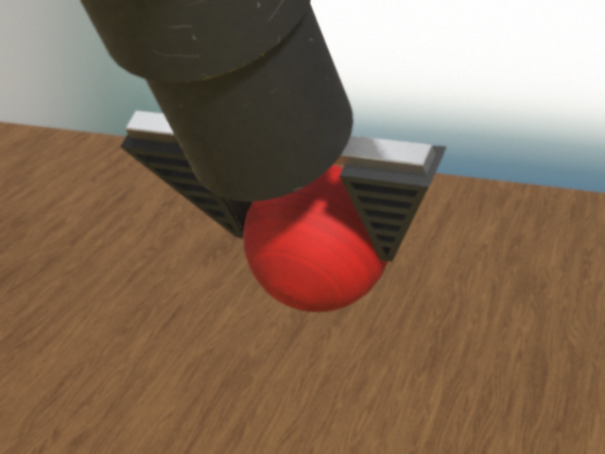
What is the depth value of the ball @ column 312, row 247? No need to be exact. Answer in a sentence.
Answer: The z-distance from the camera to the ball @ column 312, row 247 is 56 cm.
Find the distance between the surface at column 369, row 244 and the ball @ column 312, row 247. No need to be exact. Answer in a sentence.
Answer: Between the surface at column 369, row 244 and the ball @ column 312, row 247, the distance is 2 cm.
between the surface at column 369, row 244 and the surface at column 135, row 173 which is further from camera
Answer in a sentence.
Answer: Depth comparison of the surface at column 369, row 244 and the surface at column 135, row 173: the farther is the surface at column 135, row 173.
